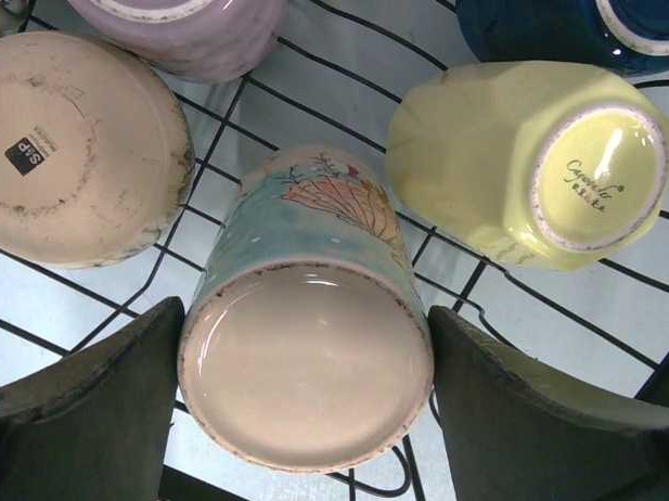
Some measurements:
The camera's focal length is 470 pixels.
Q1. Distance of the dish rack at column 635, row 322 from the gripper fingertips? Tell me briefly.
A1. 266 mm in a straight line.

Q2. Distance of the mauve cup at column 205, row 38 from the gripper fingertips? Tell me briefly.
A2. 114 mm in a straight line.

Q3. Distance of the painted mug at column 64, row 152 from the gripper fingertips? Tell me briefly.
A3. 110 mm in a straight line.

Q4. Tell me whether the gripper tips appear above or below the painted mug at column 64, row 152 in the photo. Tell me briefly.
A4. In the photo, the gripper tips are below the painted mug at column 64, row 152.

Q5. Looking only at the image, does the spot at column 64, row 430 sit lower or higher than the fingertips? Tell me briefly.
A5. The spot at column 64, row 430 is lower in the image.

